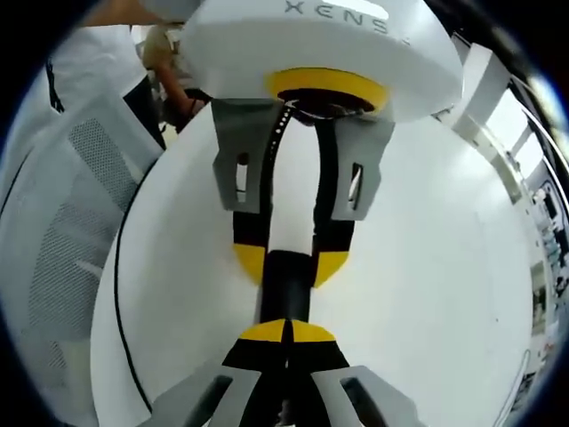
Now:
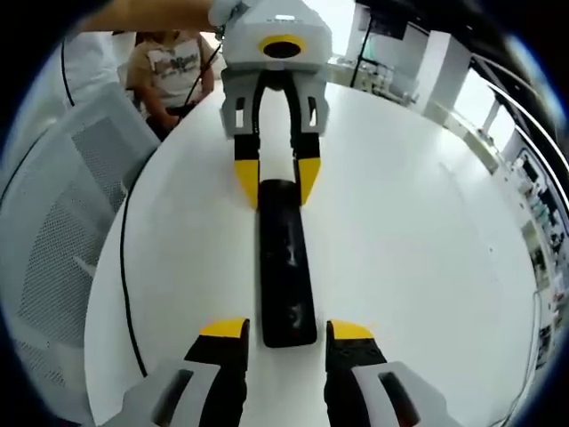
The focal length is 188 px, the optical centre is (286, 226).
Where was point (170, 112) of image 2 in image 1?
[189, 94]
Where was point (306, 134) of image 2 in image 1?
[337, 221]
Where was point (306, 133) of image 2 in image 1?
[338, 221]
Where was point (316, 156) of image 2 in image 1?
[345, 249]
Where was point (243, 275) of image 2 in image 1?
hidden
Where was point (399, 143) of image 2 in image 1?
[436, 181]
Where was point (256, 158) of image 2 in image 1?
[262, 242]
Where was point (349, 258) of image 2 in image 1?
[350, 344]
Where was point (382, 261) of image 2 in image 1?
[383, 347]
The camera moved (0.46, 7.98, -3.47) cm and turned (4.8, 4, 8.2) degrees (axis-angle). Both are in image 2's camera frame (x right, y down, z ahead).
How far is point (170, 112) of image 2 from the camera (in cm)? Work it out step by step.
Same point in image 1: (189, 94)
Lens distortion: too large to triangulate
Depth ≈ 69.2 cm
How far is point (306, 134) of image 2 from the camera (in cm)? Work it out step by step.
Same point in image 1: (337, 221)
Lens distortion: too large to triangulate
Depth ≈ 14.6 cm
